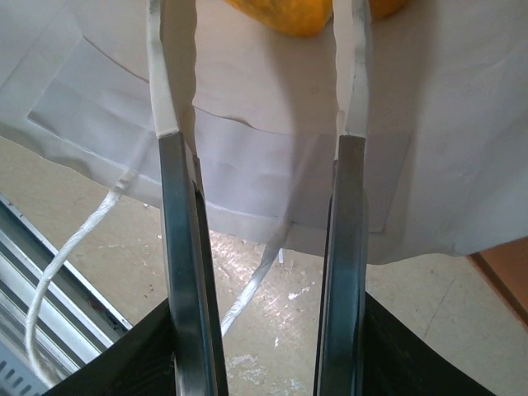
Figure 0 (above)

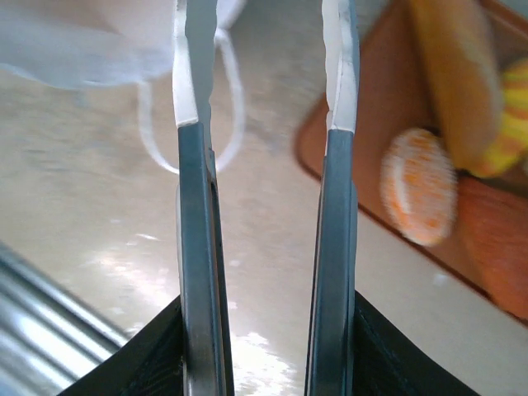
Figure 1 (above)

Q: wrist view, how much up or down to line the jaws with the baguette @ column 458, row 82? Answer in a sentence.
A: It's 31 mm up.
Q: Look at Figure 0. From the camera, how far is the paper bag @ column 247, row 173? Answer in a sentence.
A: It's about 230 mm away.
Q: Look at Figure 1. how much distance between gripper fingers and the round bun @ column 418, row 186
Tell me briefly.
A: 242 mm from the fingertips.
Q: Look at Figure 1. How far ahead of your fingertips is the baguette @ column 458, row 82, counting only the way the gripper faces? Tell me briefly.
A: 228 mm in the pointing direction.
